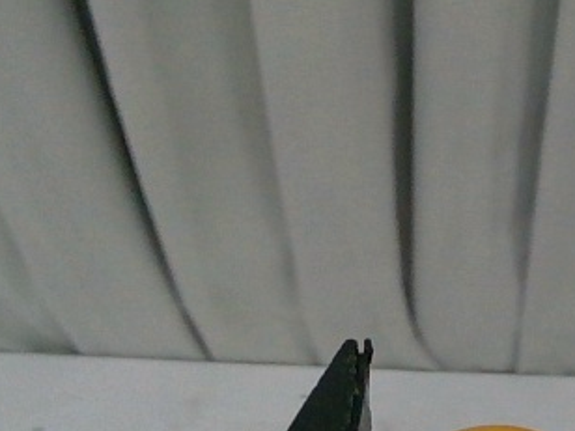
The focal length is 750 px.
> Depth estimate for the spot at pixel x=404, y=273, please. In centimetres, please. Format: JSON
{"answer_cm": 46.5}
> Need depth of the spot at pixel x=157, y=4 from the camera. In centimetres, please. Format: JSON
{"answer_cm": 40.1}
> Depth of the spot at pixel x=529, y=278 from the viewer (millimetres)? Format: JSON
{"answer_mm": 438}
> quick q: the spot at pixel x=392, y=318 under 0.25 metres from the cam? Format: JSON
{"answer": false}
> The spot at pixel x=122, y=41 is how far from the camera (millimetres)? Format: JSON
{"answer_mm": 414}
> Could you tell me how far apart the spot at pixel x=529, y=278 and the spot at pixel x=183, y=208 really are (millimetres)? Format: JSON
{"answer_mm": 219}
